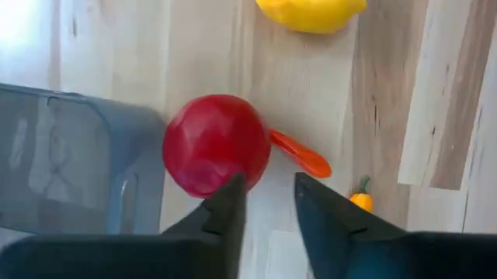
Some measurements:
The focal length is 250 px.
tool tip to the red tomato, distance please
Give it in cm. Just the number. 4.3
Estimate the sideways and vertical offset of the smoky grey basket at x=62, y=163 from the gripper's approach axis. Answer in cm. 16.6 to the left, then 3.2 down
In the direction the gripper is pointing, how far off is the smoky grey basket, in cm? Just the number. 9.1
